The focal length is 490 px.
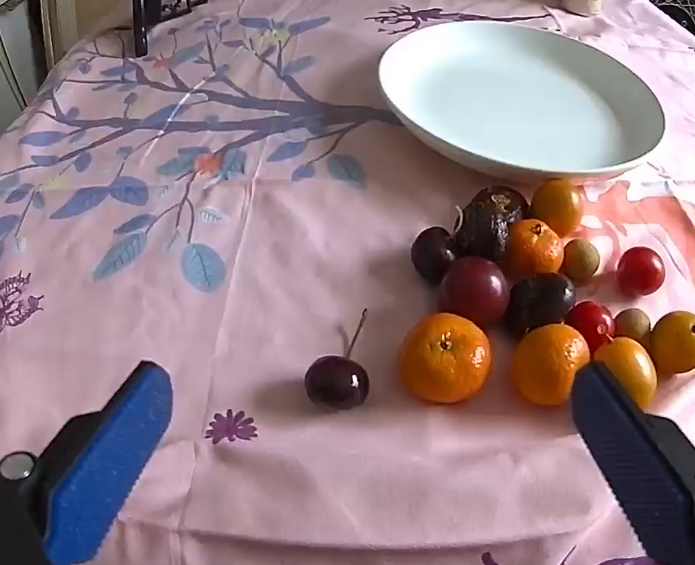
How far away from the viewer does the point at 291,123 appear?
1.302 ft

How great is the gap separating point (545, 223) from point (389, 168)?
0.122 metres

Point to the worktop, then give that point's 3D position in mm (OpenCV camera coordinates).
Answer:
[130,277], at (-142, -1, 299)

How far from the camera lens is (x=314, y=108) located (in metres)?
0.407

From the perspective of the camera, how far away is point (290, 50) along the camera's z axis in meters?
0.482

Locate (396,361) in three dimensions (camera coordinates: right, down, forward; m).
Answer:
(0.025, 0.042, 0.257)

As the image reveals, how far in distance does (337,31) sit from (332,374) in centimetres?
41.5

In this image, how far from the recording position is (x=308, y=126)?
39.2 centimetres

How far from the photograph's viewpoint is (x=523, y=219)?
29.8 cm

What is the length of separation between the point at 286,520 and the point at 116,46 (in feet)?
1.983

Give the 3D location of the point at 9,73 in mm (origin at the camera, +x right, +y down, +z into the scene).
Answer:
(-1091, -623, 1184)

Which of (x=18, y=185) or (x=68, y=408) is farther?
(x=18, y=185)

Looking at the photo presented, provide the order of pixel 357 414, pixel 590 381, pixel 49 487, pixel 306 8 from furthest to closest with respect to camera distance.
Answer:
pixel 306 8 → pixel 357 414 → pixel 590 381 → pixel 49 487

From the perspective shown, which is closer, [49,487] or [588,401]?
[49,487]

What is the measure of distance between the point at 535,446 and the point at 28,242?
37.0 centimetres

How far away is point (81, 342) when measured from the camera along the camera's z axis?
26.7cm

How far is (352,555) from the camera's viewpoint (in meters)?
0.182

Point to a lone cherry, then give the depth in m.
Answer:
[337,381], 0.228 m

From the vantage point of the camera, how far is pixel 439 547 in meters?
0.178
